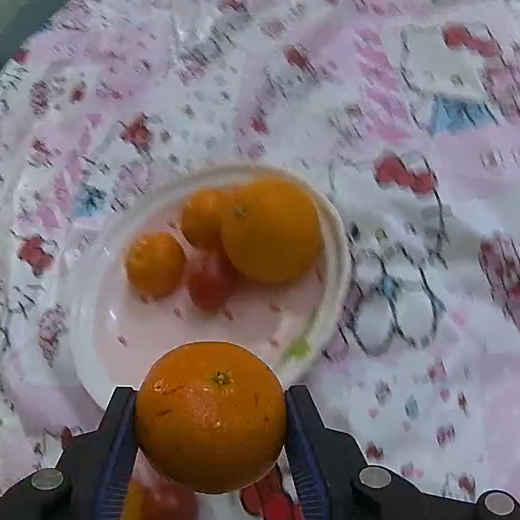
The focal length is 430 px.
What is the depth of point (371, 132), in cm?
27.4
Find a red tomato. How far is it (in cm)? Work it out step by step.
Location: (211, 274)
Opposite edges: (194, 257), (225, 302)
Apparent span = √((225 - 194)² + (302 - 257)²) = 55 px
Actual span ≈ 3.7 cm
Distance from the camera = focal length × actual span / apparent span = 430 × 3.7 / 55 = 28.9 cm
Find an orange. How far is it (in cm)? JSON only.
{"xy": [211, 405], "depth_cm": 10.3}
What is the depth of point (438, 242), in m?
0.220
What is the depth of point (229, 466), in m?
0.101
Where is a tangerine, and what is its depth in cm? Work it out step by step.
Location: (157, 258)
Opposite edges: (155, 232), (155, 297)
Apparent span = 297 - 232 = 65 px
Actual span ≈ 4.6 cm
Distance from the camera = focal length × actual span / apparent span = 430 × 4.6 / 65 = 30.4 cm
